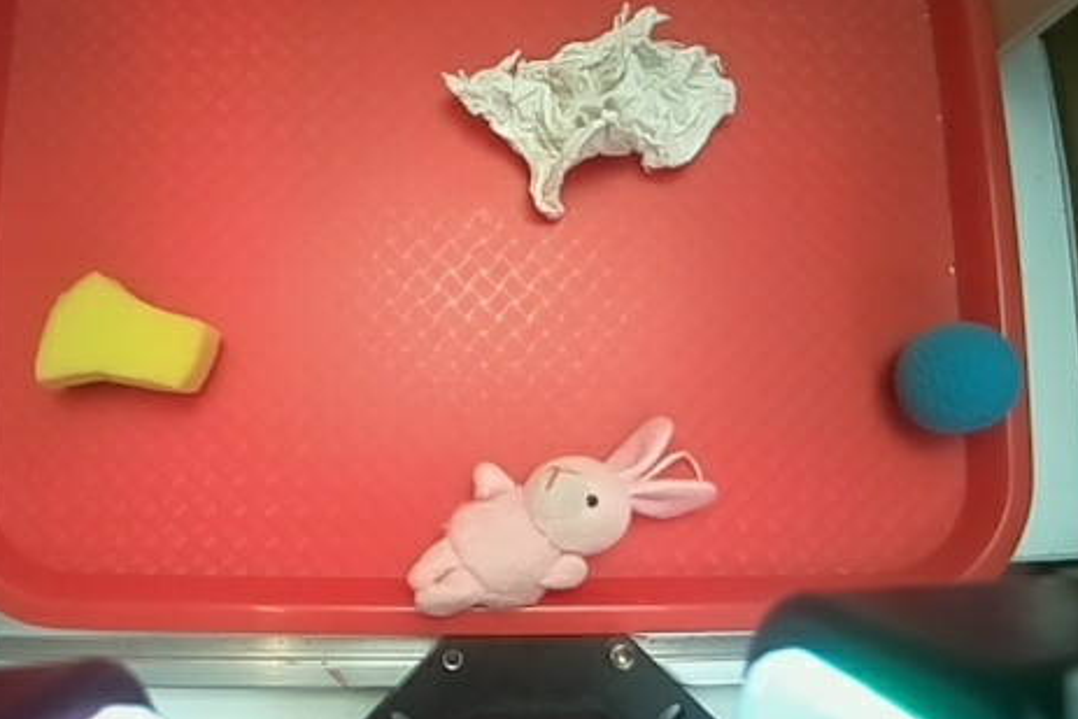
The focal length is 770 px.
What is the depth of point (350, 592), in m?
0.278
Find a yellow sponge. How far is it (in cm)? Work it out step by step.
Position in the image: (129, 336)
Opposite edges: (42, 328), (218, 338)
Size in pixels = sqrt((218 - 42)^2 + (338 - 328)^2) = 176 px
Real size ≈ 6.0 cm
Distance from the camera = focal length * real size / size in pixels = 770 * 6.0 / 176 = 26.2 cm
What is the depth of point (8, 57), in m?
0.291
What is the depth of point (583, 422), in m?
0.287
